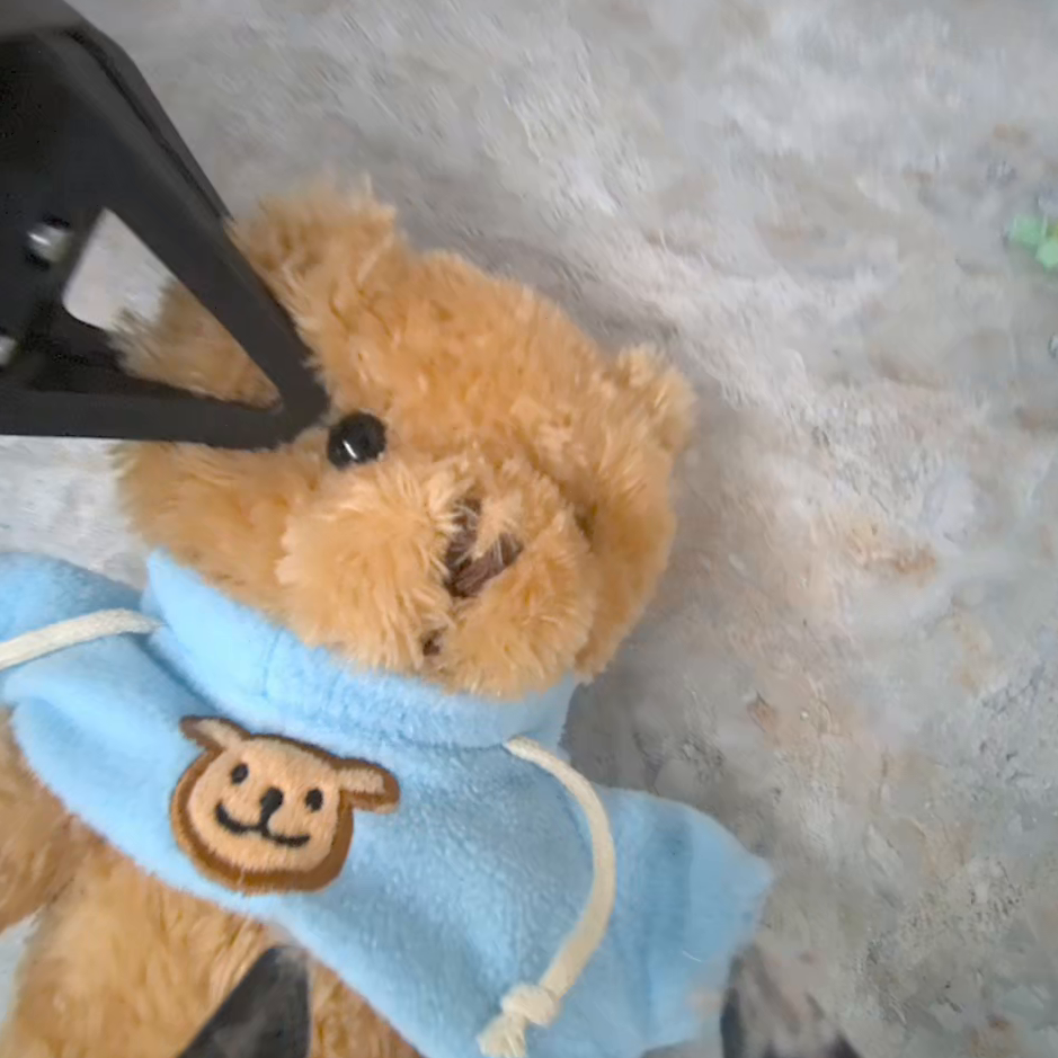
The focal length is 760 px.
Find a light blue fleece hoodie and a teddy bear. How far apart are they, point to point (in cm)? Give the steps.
Light blue fleece hoodie: at (444, 913), depth: about 15.0 cm
Teddy bear: at (234, 757), depth: about 15.3 cm
Gap in the image plane: about 5.1 cm
Depth gap = 15.3 - 15.0 = 0.3 cm
Total distance = sqrt(gap in the image plane^2 + depth gap^2) = sqrt(5.1^2 + 0.3^2) = 5.1 cm
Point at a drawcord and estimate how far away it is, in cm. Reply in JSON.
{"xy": [534, 1002], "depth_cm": 14.5}
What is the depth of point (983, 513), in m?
0.233
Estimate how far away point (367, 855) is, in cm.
15.1
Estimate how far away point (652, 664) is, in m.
0.233
